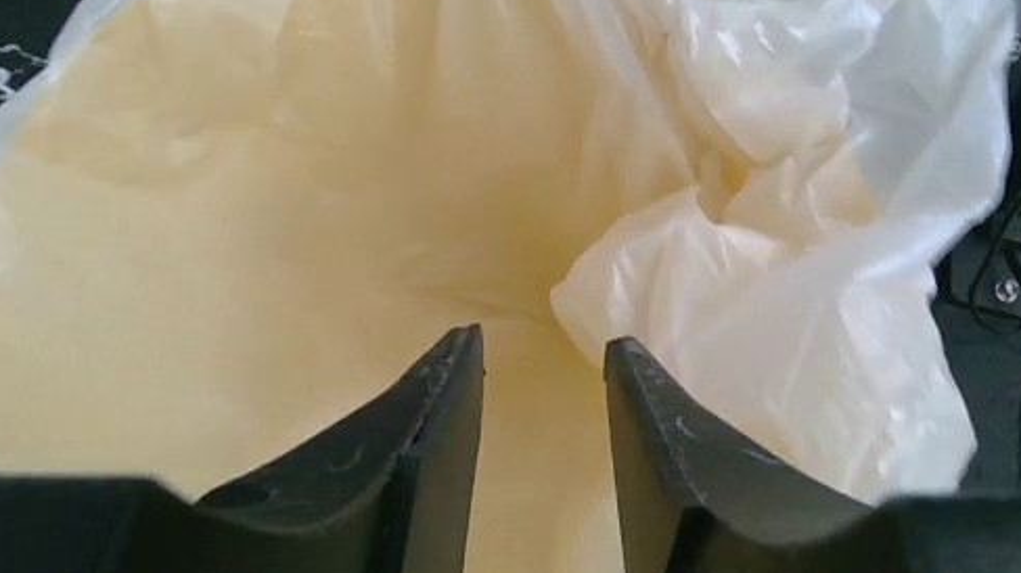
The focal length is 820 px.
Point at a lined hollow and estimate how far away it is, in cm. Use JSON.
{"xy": [300, 151], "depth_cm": 30.2}
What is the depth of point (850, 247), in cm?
18.7
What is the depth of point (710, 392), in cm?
19.3
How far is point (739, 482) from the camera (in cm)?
7.9
